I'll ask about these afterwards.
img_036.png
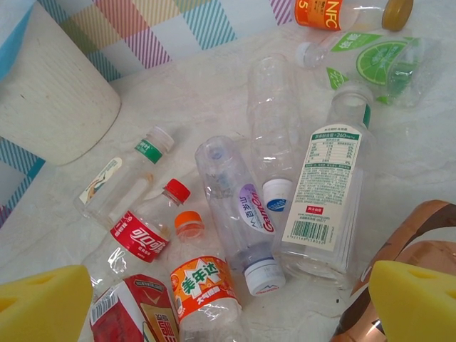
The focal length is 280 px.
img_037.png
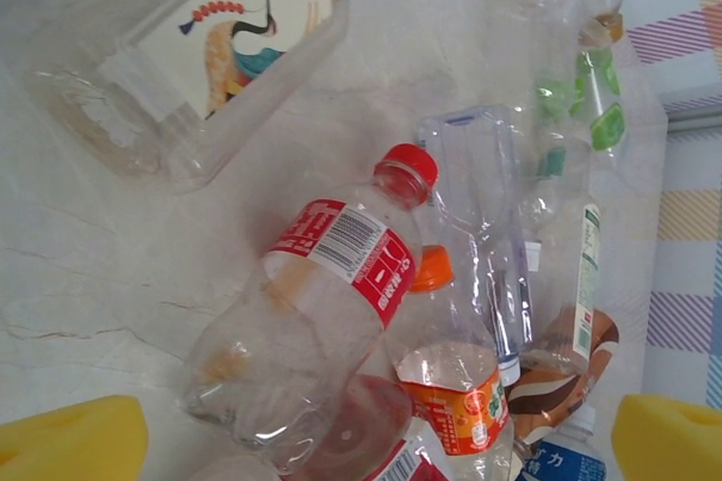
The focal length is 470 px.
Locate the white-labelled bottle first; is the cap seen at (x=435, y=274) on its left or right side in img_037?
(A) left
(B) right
(B)
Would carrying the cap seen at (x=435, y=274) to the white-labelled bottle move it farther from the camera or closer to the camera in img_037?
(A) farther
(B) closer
(B)
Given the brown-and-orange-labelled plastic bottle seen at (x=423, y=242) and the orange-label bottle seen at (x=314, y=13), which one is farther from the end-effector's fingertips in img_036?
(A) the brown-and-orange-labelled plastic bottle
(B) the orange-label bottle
(B)
